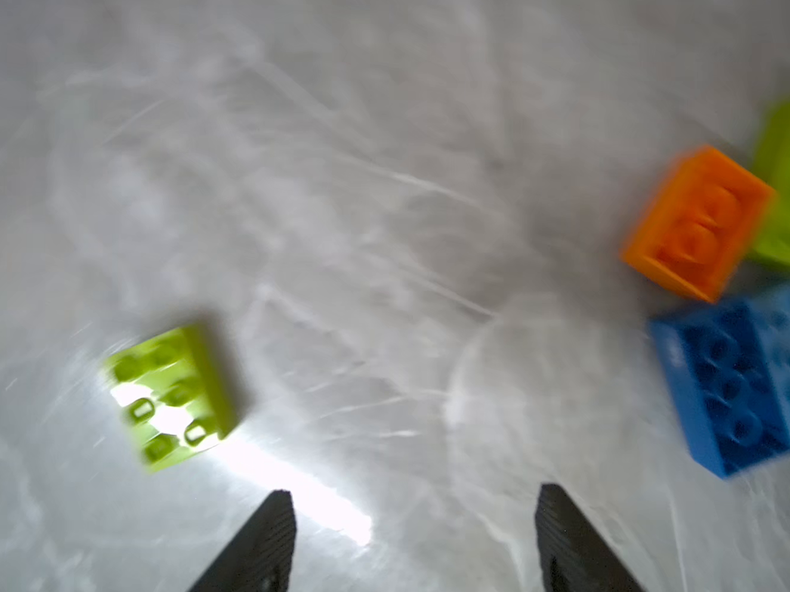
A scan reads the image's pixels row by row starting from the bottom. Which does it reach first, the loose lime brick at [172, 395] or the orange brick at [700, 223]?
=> The loose lime brick
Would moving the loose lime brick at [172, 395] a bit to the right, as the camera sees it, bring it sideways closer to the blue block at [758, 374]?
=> Yes
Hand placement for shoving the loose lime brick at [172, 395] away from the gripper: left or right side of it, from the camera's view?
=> Right
